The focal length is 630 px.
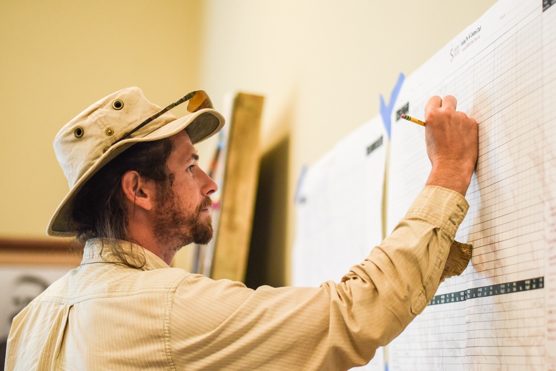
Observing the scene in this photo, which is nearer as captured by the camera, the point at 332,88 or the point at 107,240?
the point at 107,240

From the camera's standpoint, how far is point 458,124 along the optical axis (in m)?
0.86

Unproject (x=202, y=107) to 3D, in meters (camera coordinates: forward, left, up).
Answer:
(1.27, 0.15, 0.16)

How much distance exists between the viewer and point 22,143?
3.28 meters

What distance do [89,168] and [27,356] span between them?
343mm

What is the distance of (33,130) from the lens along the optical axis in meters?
3.30

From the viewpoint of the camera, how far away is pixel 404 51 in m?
1.12

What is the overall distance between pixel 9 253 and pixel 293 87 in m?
2.05

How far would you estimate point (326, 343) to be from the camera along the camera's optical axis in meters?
0.79

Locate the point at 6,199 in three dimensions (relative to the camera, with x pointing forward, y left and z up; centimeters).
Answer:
(322, 138, -7)

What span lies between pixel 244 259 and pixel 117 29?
85.2 inches

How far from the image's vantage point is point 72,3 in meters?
3.47

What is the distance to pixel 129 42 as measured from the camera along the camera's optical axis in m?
3.49

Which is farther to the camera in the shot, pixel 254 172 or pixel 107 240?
pixel 254 172

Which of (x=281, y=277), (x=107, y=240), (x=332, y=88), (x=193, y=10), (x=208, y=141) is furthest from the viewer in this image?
(x=193, y=10)

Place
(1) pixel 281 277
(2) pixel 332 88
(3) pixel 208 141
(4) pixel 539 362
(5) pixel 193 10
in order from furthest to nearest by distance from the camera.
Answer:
(5) pixel 193 10, (3) pixel 208 141, (1) pixel 281 277, (2) pixel 332 88, (4) pixel 539 362

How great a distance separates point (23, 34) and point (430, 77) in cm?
293

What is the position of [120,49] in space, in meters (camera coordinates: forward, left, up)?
(3.47, 0.86, 0.74)

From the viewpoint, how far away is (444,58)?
960 mm

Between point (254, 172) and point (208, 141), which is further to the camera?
point (208, 141)

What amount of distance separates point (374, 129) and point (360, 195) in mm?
143

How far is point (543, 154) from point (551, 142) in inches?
0.7

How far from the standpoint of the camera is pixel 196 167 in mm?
1211
